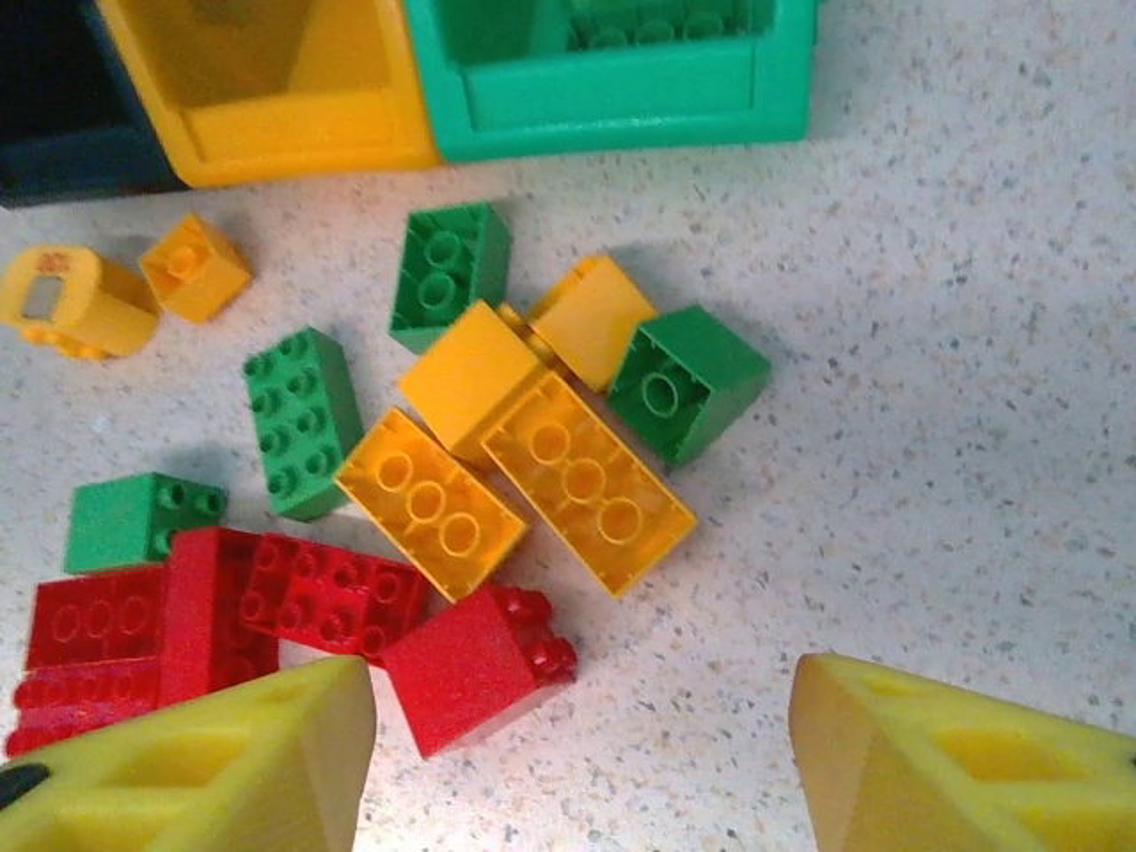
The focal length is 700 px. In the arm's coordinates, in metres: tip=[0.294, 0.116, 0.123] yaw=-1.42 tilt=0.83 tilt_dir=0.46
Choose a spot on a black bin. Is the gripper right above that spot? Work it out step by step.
Black bin: pixel (54, 151)
Going straight down, the gripper lands at: (705, 677)
Error right in the picture ≈ -0.259 m
Error up in the picture ≈ 0.214 m
Picture right, in the arm's axes = (cos(yaw), sin(yaw)) = (cos(-1.42), sin(-1.42)) = (0.150, -0.989)
Picture up, in the arm's axes = (-sin(yaw), cos(yaw)) = (0.989, 0.150)
Move = error right × picture right + error up × picture up = -0.259 × (0.150, -0.989) + 0.214 × (0.989, 0.150) = (0.173, 0.288) m
New position = tip + move = (0.294, 0.116) + (0.173, 0.288) = (0.467, 0.404) m
Distance to move = √(0.173² + 0.288²) = 0.336 m
Lined up (within 0.02 m)? 0.336 ≥ 0.02, so no
